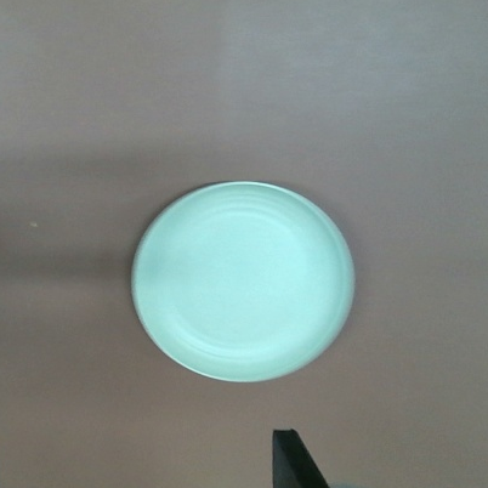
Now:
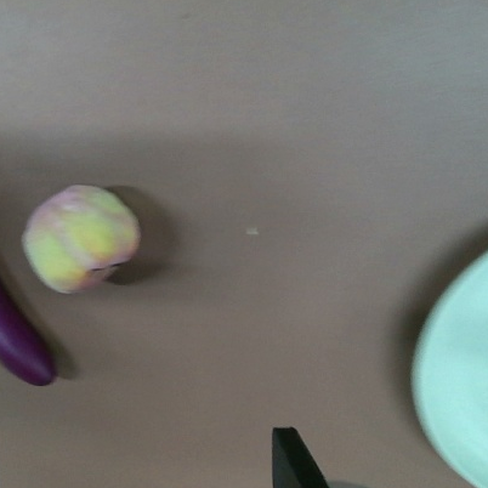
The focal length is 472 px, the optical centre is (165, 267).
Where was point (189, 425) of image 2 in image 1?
[20, 363]
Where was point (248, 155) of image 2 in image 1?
[22, 177]
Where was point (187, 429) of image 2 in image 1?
[19, 366]
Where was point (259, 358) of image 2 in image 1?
[54, 308]
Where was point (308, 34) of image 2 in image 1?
[43, 103]
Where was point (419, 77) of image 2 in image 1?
[107, 125]
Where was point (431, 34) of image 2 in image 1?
[108, 102]
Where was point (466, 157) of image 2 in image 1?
[142, 170]
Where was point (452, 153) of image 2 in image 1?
[134, 168]
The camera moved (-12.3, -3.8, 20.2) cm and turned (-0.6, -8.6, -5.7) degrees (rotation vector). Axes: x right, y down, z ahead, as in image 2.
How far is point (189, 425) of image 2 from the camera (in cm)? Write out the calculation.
In image 1: (20, 363)
Lens distortion: small
With the camera's turn undone = (20, 363) rotated by (0.6, 8.6, 5.7) degrees = (87, 344)
Parallax in x = 87 - 189 = -102 px
Pixels from centre = 87 - 165 = -78 px
Depth = (focal length · move right - pixels from centre · move ahead) / parallax = (472 · (-12.3) - (-78) · 20.2) / (-102) = (-5805.6 - (-1575.6)) / (-102) = -4230 / (-102) = 41.5 cm
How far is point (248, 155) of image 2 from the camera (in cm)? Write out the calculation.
In image 1: (22, 177)
Lens distortion: small
With the camera's turn undone = (22, 177) rotated by (0.6, 8.6, 5.7) degrees = (106, 165)
Parallax in x = 106 - 248 = -142 px
Pixels from centre = 106 - 165 = -59 px
Depth = (focal length · move right - pixels from centre · move ahead) / parallax = (472 · (-12.3) - (-59) · 20.2) / (-142) = (-5805.6 - (-1191.8)) / (-142) = -4613.8 / (-142) = 32.5 cm
